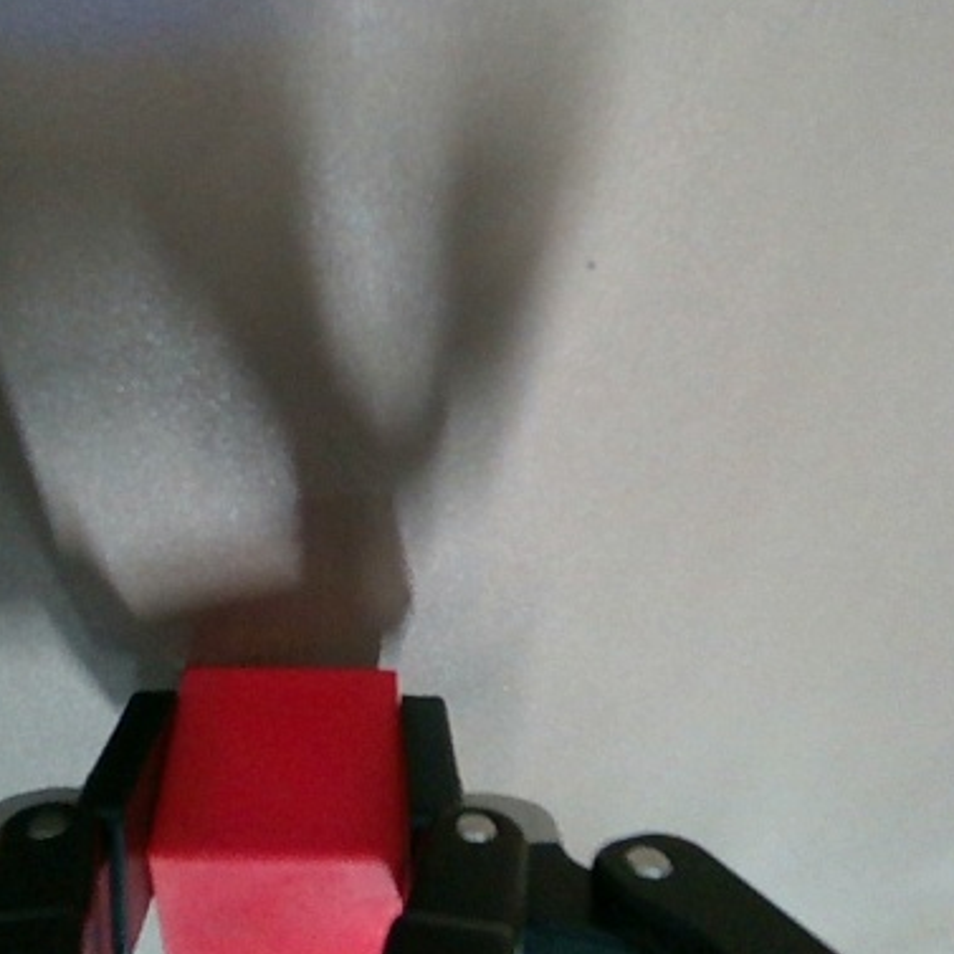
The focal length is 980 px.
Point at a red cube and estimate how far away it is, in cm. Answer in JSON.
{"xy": [282, 811], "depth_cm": 12.7}
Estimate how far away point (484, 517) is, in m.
0.150
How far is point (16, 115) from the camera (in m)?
0.098
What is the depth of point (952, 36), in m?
0.113
